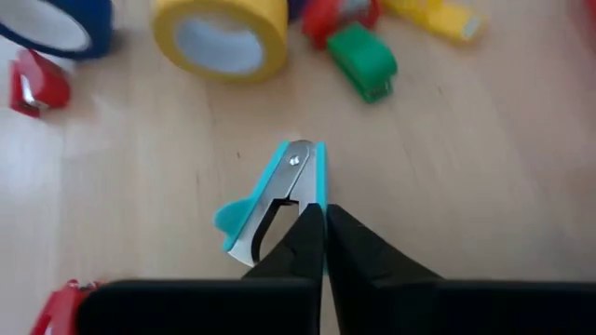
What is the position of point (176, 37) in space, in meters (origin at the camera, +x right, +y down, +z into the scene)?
(-0.054, -0.058, 0.135)

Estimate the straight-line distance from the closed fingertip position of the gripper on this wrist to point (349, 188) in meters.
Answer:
0.037

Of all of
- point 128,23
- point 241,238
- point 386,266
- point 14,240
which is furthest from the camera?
point 128,23

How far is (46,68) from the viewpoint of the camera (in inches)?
7.17

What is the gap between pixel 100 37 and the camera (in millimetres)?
178

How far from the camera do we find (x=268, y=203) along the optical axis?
12.1cm

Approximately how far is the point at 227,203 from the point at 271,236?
0.094ft

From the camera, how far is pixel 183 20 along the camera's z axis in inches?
4.94

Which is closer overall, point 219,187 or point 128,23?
point 219,187

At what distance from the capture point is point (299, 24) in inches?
6.82

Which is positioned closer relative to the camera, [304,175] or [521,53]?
[304,175]

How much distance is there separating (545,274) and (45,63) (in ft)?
0.931

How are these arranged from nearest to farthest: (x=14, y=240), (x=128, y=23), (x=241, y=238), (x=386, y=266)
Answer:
(x=386, y=266)
(x=241, y=238)
(x=14, y=240)
(x=128, y=23)

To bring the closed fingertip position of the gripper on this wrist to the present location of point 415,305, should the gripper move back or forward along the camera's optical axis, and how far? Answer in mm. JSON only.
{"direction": "back", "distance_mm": 67}

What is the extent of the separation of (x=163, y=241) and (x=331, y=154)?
9.5cm

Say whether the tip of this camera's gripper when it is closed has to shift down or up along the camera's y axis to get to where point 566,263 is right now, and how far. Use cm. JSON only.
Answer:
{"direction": "down", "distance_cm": 2.0}

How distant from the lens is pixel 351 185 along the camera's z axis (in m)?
0.142

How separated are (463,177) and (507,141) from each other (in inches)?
1.04

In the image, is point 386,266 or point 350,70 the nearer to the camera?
point 386,266

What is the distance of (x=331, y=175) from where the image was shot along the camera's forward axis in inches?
5.71

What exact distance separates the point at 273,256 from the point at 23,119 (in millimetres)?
217

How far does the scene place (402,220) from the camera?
133 mm

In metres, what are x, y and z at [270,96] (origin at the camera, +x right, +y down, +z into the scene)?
(-0.014, -0.038, 0.164)

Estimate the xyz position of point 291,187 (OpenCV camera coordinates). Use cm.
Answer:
(-0.2, 0.8, 12.0)

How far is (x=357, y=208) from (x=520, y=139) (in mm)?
79

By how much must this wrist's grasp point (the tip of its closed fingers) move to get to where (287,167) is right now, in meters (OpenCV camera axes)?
(-0.014, -0.018, 0.015)

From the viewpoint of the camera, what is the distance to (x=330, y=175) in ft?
0.477
